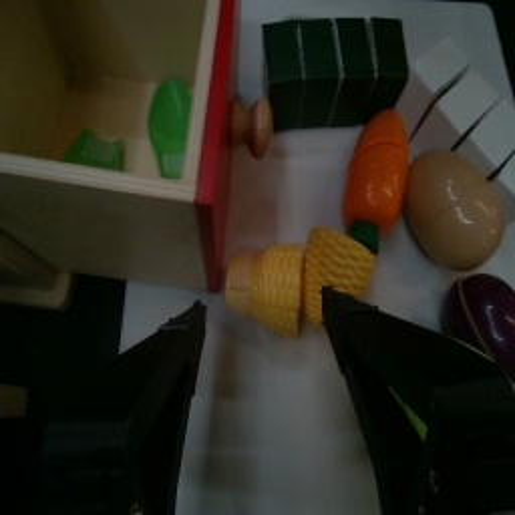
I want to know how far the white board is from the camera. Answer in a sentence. The z-distance from the camera to the white board is 16.7 cm.
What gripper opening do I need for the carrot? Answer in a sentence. The span of the carrot from edge to edge is 3.0 cm.
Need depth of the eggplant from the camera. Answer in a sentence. In this image, the depth of the eggplant is roughly 15.3 cm.
